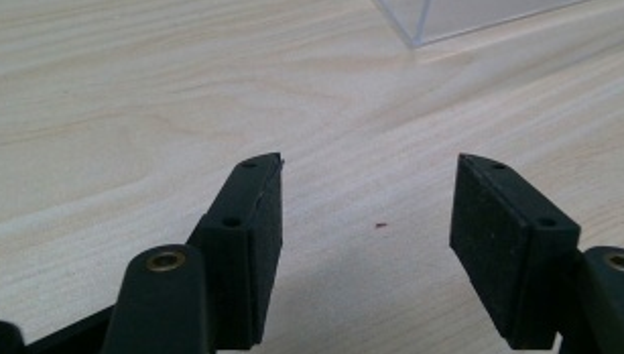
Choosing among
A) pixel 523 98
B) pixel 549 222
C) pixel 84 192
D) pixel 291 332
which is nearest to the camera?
pixel 549 222

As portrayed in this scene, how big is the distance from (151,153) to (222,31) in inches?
2.39

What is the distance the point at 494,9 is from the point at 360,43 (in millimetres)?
55

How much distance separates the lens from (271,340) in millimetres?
117

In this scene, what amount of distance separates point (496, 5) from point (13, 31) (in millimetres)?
187

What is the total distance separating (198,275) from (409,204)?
87 millimetres

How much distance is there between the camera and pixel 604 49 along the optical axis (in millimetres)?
179

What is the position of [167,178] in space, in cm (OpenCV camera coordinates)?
(-4.5, 0.0, 14.3)

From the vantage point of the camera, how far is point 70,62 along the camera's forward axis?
16.8cm

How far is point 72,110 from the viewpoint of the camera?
0.512ft

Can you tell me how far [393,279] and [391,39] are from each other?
100mm

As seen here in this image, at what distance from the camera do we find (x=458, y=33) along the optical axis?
178mm

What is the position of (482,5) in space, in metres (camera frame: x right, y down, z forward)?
(0.066, -0.066, 0.168)

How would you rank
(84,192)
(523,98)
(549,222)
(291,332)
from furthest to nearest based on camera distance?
(523,98) > (84,192) > (291,332) > (549,222)

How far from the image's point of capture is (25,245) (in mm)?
131

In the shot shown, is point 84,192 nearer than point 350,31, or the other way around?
point 84,192

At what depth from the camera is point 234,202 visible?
0.085m

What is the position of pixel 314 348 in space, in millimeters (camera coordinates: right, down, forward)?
(1, 46, 116)

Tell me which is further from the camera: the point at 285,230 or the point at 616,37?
the point at 616,37

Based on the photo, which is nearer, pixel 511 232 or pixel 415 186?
pixel 511 232

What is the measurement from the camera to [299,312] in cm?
12.2

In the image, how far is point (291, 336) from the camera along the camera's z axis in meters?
0.118
